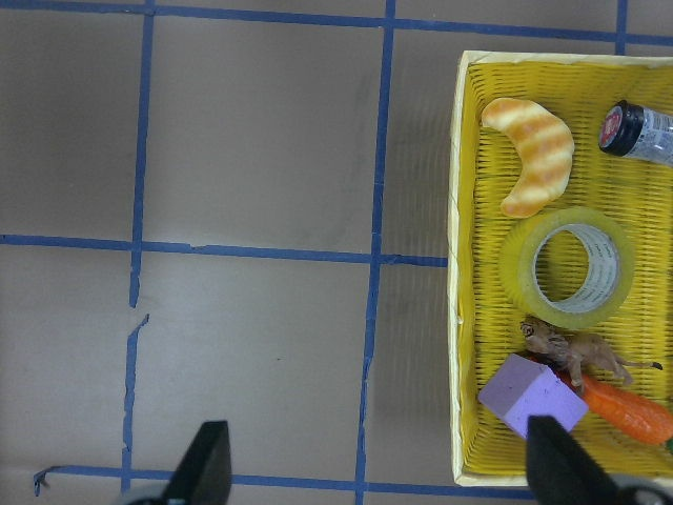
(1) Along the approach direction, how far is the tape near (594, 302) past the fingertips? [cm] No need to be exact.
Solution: 29 cm
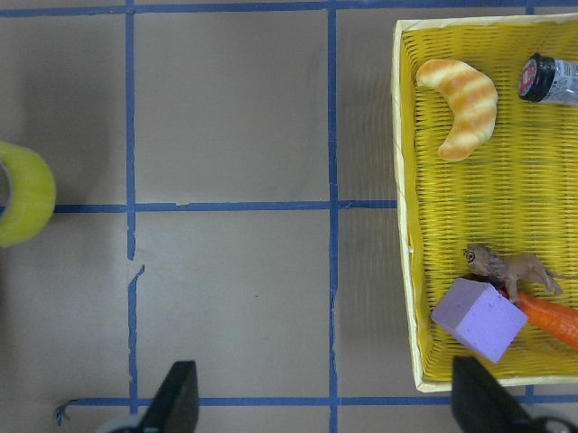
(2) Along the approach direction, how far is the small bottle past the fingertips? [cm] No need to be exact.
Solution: 30 cm
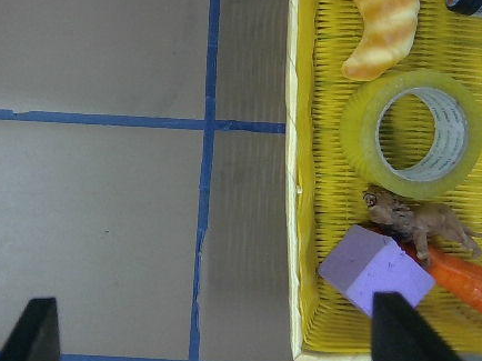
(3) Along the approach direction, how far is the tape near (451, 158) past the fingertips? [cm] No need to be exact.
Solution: 29 cm
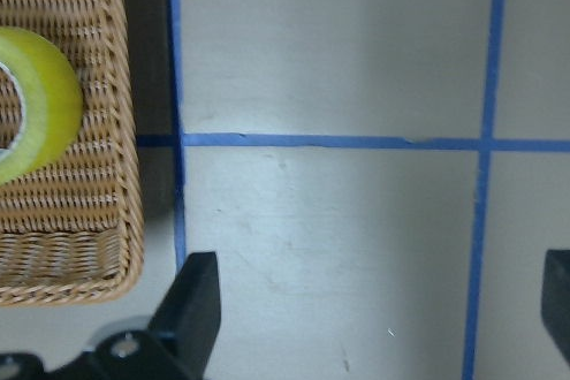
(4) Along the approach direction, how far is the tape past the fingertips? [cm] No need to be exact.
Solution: 20 cm
